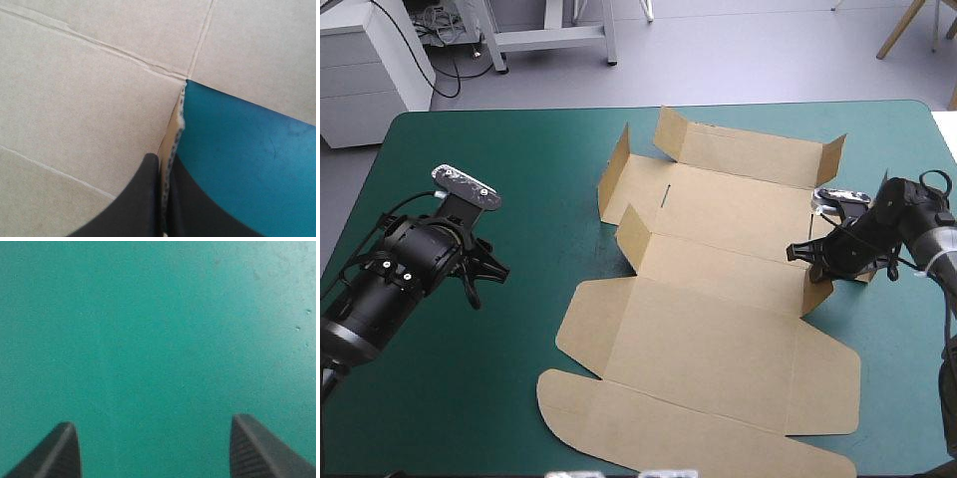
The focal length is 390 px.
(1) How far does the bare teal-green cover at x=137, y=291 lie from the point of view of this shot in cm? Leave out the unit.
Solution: 32.7
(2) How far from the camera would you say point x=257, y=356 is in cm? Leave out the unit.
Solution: 28.4
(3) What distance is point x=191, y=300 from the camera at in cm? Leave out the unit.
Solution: 30.7
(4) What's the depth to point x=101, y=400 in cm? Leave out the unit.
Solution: 33.7
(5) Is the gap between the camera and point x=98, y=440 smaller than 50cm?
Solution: yep
